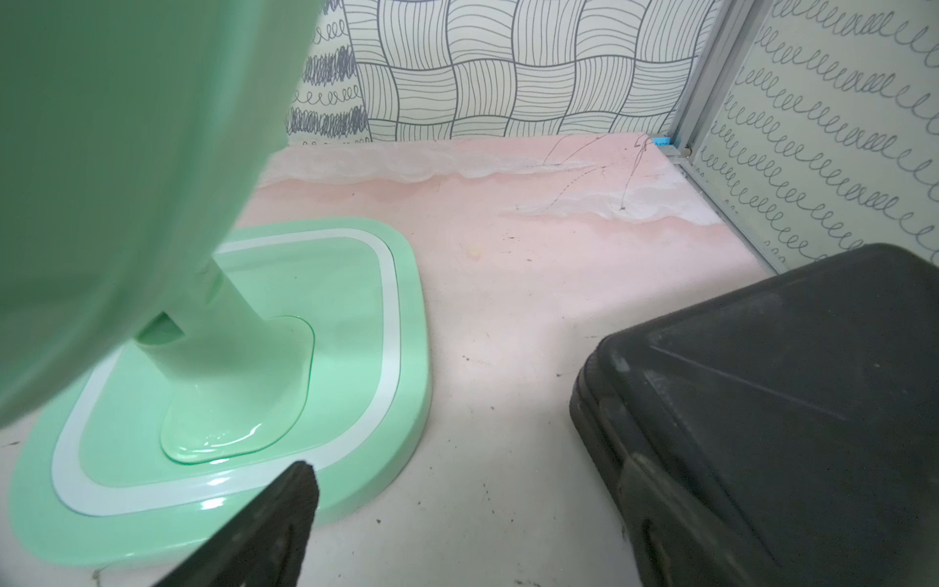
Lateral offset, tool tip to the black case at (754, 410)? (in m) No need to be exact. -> Right 0.10 m
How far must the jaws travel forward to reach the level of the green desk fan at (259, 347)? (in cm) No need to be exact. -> 6 cm
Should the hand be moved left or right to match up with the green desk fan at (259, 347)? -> Left
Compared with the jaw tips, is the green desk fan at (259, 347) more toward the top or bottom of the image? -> Top
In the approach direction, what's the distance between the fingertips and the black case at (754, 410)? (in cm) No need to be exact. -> 2 cm
